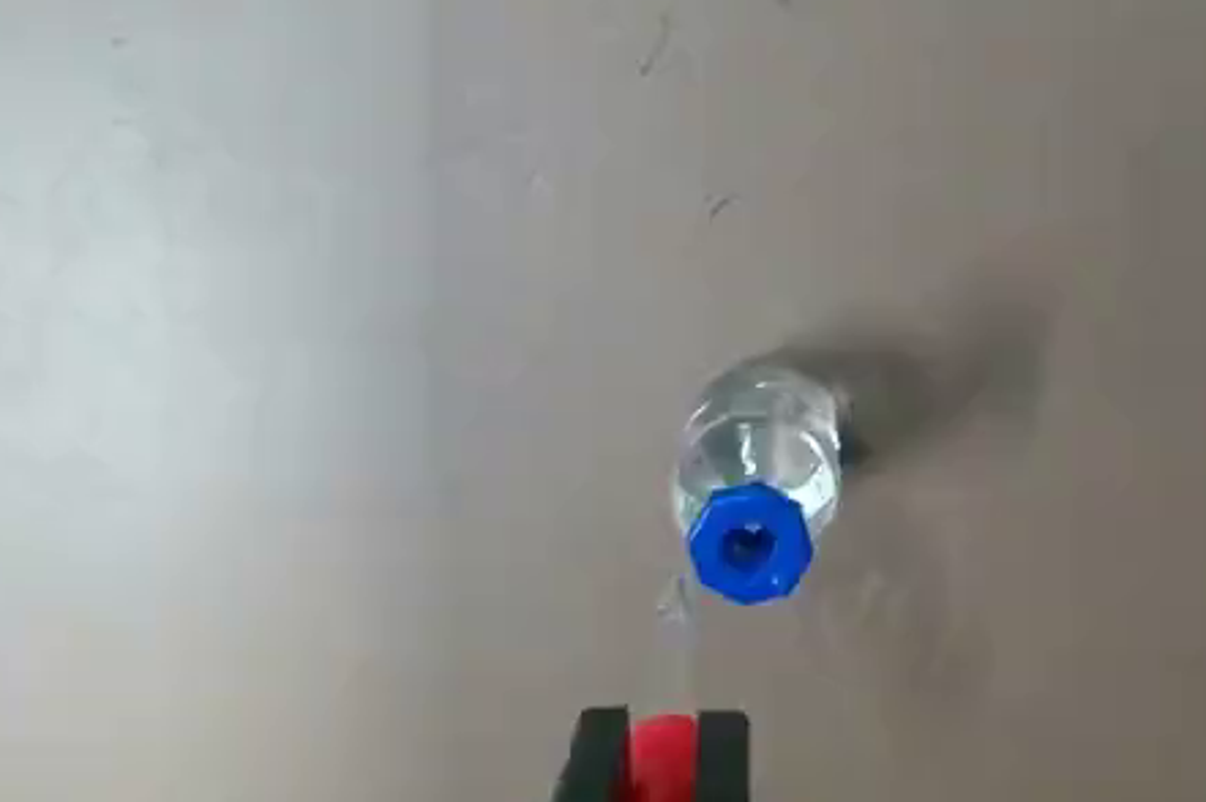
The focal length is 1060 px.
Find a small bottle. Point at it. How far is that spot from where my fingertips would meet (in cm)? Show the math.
Where the fingertips would meet: pixel (668, 762), depth ≈ 15.6 cm
Small bottle: pixel (757, 476), depth ≈ 32.1 cm
Ahead = object depth − fingertip depth = 32.1 − 15.6 = 16.5 cm
Right of the fingertips ≈ 1.8 cm
Down from the fingertips ≈ -2.9 cm
Total distance = √(ahead² + right² + down²) = √(16.5² + 1.8² + (-2.9)²) = 16.8 cm
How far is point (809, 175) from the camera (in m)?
0.375
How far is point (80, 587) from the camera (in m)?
0.448
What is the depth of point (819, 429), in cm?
36.3
